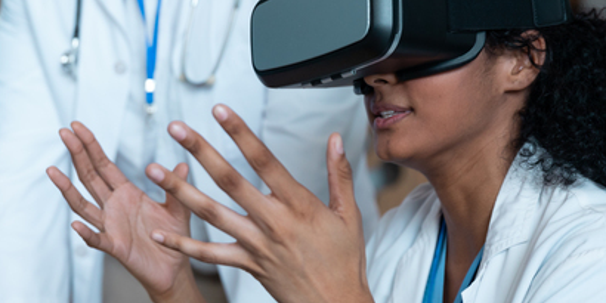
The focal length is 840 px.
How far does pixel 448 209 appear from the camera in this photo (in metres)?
1.20

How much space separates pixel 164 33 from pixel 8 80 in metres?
0.32

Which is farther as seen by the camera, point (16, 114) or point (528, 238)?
point (16, 114)

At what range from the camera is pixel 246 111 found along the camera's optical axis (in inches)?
59.8

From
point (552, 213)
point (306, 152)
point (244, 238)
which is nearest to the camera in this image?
point (244, 238)

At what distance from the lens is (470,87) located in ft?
3.46

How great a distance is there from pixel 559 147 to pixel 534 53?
0.12 meters

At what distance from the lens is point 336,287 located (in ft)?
2.89

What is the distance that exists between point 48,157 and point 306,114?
51 cm

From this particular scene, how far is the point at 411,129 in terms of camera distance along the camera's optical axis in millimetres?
1076

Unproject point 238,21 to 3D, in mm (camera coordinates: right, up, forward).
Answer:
(-116, 235, 1507)

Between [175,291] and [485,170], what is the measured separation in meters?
0.46

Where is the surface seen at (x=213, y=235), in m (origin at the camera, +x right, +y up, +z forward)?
(-0.16, -0.15, 1.48)

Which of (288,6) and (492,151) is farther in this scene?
(492,151)

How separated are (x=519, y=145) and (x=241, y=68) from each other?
22.1 inches

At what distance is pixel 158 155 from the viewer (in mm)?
1533

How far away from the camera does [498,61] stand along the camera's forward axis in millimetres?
1082

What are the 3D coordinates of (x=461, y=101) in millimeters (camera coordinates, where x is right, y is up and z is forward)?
(196, 63, 1057)

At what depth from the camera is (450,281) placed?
125 cm

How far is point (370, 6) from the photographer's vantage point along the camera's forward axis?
0.87 meters

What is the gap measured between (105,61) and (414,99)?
72 cm

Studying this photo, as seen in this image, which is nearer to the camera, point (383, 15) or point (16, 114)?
point (383, 15)

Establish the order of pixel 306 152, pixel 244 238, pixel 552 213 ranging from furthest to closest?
pixel 306 152, pixel 552 213, pixel 244 238
